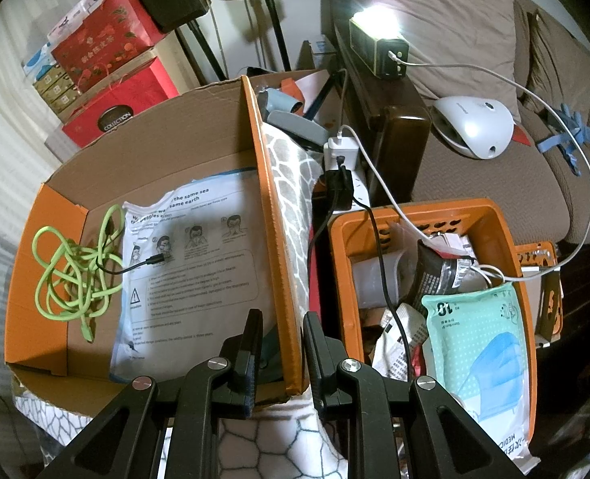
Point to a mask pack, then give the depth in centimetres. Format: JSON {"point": [481, 348], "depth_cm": 18}
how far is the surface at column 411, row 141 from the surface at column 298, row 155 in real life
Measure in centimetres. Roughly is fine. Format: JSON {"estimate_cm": 17}
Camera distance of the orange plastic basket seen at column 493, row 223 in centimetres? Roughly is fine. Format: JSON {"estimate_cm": 25}
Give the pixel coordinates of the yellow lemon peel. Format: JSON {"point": null}
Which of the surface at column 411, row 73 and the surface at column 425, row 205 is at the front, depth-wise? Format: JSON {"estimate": "surface at column 425, row 205"}
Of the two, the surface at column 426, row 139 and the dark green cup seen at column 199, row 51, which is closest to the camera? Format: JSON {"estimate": null}
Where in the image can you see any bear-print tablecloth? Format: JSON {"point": null}
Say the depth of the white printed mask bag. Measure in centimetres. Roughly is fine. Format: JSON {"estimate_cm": 19}
